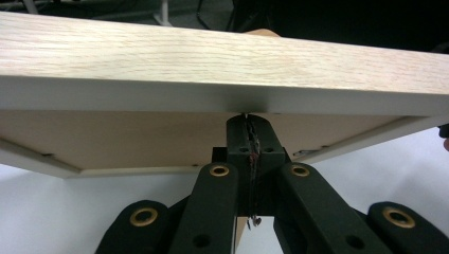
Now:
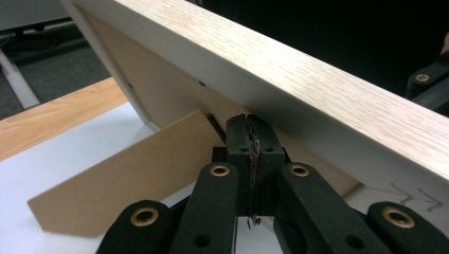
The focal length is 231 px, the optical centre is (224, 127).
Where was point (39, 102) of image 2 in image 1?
hidden
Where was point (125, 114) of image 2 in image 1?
hidden
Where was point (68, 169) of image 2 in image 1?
hidden
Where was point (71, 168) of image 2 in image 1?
hidden
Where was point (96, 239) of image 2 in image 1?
[112, 213]
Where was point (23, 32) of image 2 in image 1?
[61, 0]
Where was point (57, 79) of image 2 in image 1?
hidden
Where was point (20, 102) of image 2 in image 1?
hidden
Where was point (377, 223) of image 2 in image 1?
on the gripper
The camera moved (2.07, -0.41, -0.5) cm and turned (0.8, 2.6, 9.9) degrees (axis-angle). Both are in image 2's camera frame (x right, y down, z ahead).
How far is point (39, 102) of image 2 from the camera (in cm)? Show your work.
Same point in image 1: hidden, so can't triangulate
Depth: about 118.4 cm
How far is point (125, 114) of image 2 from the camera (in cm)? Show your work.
Same point in image 1: hidden, so can't triangulate
Depth: about 32.6 cm
